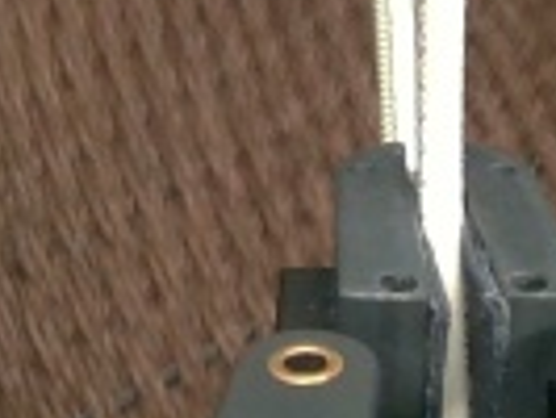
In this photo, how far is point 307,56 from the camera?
0.28 m

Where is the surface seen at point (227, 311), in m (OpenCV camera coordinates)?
(-0.013, 0.028, 0.249)

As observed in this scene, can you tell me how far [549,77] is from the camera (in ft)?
0.92

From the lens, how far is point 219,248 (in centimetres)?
25.8

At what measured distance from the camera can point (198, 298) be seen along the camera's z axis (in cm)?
25.1

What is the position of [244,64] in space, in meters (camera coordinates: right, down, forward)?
(-0.010, -0.045, 0.284)

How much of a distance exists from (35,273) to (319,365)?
0.19 meters

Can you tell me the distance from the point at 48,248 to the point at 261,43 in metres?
0.09

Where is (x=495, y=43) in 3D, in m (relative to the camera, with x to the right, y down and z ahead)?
(0.070, -0.053, 0.287)

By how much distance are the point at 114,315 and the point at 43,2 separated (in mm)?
113

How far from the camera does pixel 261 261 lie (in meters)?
0.26

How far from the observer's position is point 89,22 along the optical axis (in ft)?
0.97

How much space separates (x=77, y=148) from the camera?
27.4 cm

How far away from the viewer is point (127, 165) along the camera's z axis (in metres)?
0.27

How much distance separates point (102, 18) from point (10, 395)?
0.12 m

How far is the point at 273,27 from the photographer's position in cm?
29.1
